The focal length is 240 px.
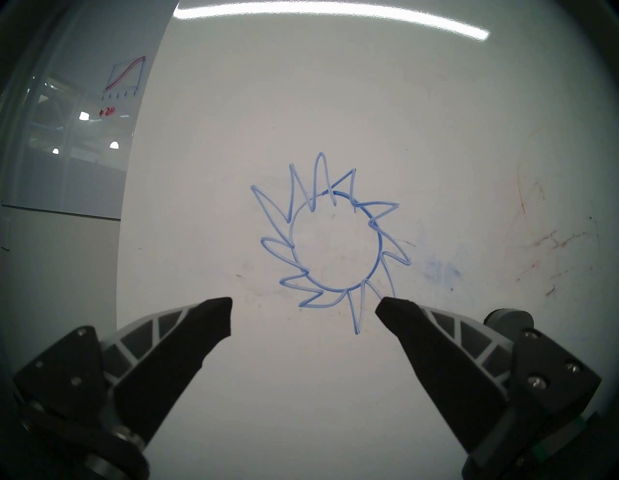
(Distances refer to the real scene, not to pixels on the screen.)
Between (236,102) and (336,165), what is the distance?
0.14 metres

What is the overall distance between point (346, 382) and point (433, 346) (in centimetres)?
21.3

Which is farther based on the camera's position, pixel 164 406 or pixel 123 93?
pixel 123 93

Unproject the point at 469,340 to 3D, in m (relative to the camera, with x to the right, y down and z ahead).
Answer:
(0.049, 0.031, 0.064)

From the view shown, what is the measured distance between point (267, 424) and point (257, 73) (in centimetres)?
41.2

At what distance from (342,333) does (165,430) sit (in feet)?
0.92

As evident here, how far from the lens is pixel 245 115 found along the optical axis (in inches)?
9.93

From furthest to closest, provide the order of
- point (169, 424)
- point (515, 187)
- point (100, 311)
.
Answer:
point (100, 311) → point (169, 424) → point (515, 187)

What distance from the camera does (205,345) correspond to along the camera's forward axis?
92mm

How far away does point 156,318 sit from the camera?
77 millimetres

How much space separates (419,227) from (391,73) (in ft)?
0.57

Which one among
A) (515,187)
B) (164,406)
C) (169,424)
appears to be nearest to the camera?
(164,406)

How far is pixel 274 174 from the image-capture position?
0.25m

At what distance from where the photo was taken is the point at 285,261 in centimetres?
25.1

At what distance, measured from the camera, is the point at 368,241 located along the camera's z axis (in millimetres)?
245

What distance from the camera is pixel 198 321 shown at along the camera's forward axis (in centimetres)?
8.6

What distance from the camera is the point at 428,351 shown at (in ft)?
0.25

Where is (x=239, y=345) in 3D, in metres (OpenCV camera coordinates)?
(-0.077, 0.120, 0.254)

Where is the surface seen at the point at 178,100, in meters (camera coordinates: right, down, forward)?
(-0.155, -0.166, 0.258)

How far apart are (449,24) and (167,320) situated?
41.4 cm

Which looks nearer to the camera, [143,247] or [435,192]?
[435,192]

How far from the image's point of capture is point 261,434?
0.833ft

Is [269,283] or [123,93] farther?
[123,93]
